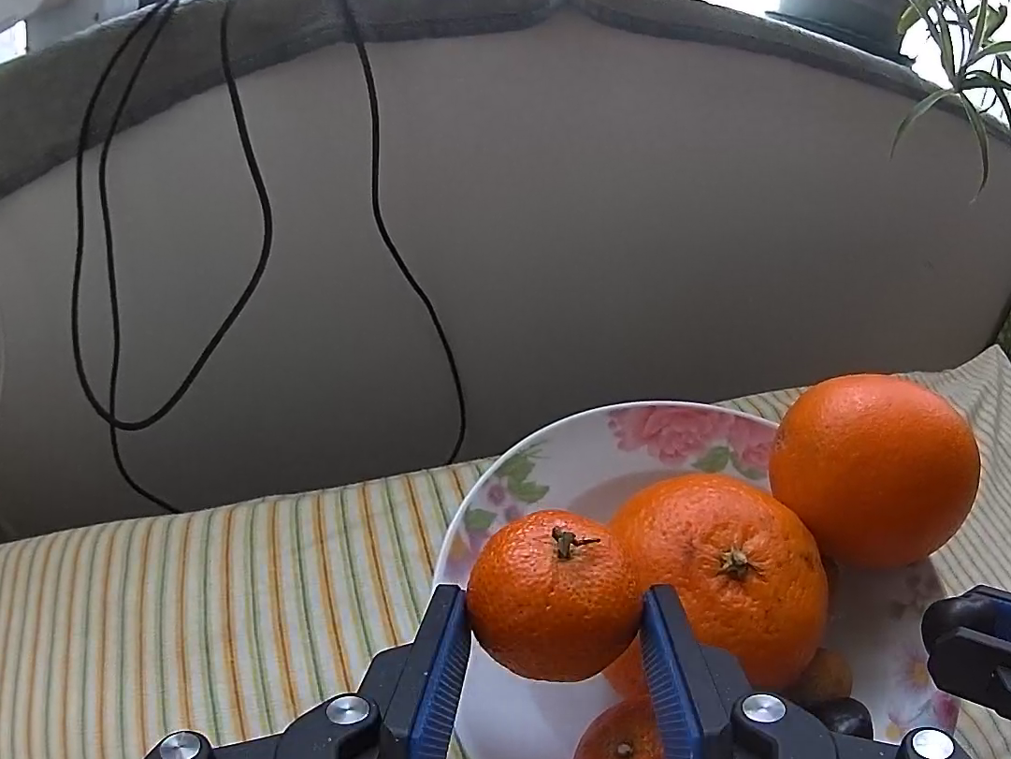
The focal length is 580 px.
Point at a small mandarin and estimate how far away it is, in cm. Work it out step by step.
Pixel: (554, 594)
Edges: (468, 587), (640, 603)
Apparent size = sqrt((640 - 468)^2 + (603 - 587)^2) = 173 px
Physical size: about 3.4 cm
Depth = focal length * physical size / apparent size = 580 * 3.4 / 173 = 11.4 cm
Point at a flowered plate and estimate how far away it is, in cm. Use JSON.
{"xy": [568, 440], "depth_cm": 21.1}
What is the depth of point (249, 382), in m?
0.325
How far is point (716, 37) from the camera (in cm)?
27.4
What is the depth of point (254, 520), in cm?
20.5
